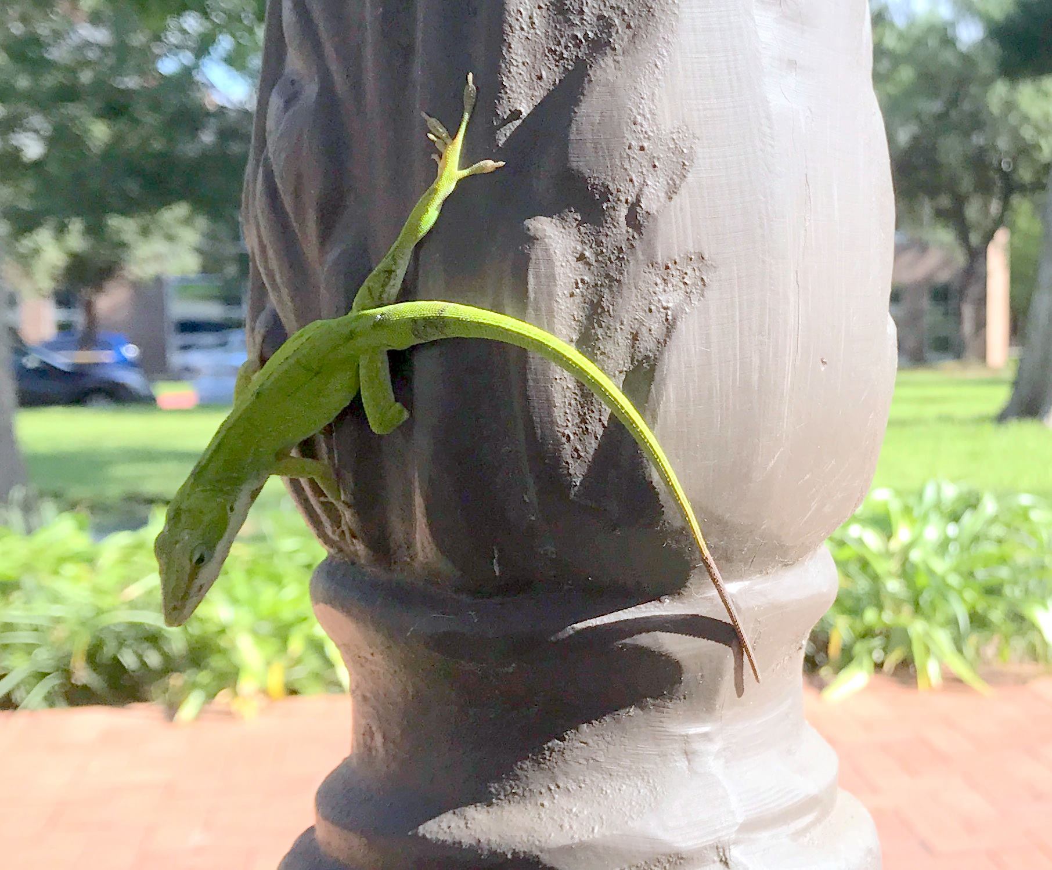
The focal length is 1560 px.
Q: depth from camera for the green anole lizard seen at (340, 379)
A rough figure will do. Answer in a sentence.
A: The z-distance from the camera to the green anole lizard seen at (340, 379) is 24 centimetres.
